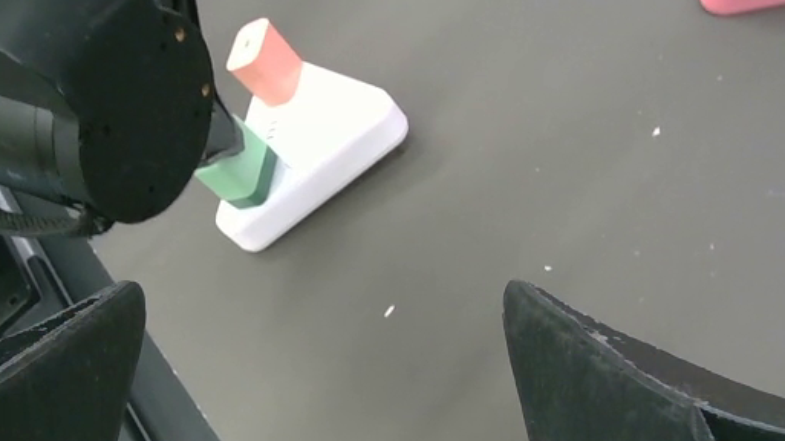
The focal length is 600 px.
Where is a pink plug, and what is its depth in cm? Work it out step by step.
Pixel: (265, 62)
Edge pixels: (237, 33), (294, 91)
Size in the image = sqrt((294 - 237)^2 + (91 - 33)^2) = 81 px
Real size: about 5.5 cm
Distance = focal length * real size / size in the image = 600 * 5.5 / 81 = 40.7 cm
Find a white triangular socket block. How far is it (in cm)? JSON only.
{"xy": [340, 126], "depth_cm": 36.9}
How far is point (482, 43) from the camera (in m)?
0.427
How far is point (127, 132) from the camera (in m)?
0.139
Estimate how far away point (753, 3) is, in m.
0.358
